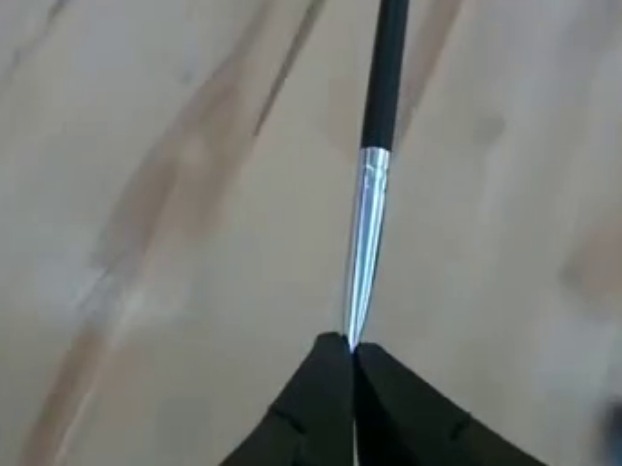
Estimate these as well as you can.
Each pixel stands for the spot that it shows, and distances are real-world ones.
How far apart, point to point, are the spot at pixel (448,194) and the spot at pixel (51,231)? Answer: approximately 12.2 cm
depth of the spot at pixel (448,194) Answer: approximately 19.3 cm
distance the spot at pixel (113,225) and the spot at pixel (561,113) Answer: approximately 18.1 cm
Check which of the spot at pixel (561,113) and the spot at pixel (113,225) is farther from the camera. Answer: the spot at pixel (561,113)
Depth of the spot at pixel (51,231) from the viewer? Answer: approximately 12.5 cm
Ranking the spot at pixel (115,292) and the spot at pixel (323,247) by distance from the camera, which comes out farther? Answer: the spot at pixel (323,247)
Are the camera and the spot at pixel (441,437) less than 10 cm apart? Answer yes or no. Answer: yes
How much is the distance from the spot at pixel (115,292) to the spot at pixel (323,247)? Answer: approximately 5.8 cm
